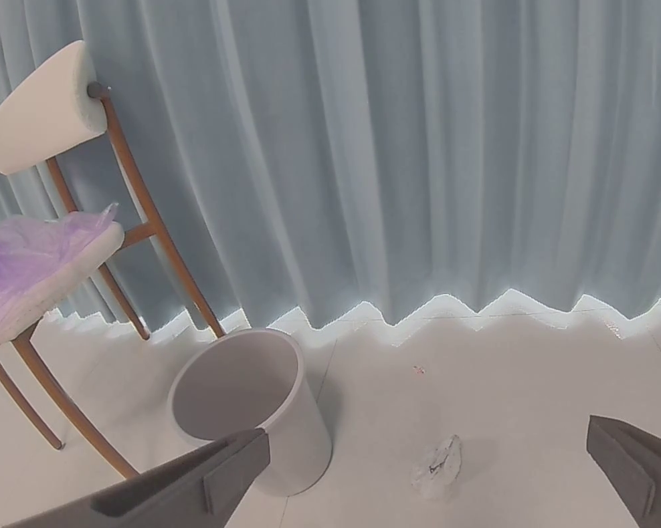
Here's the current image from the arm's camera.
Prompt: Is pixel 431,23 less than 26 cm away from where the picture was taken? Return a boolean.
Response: false

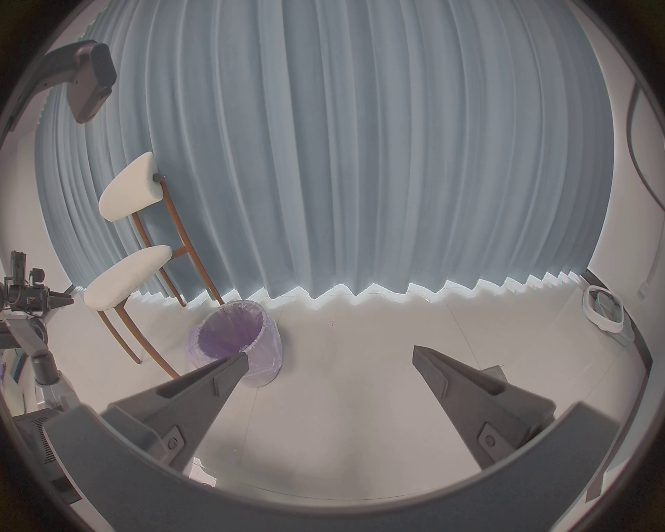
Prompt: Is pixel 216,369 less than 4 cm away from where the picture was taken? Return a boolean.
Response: false

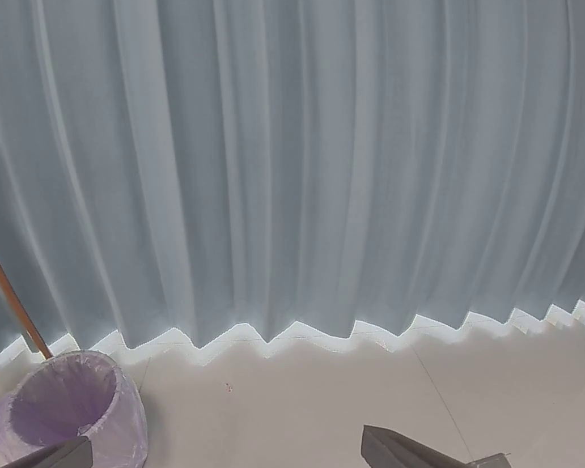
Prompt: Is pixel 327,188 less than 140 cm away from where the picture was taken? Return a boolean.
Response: true

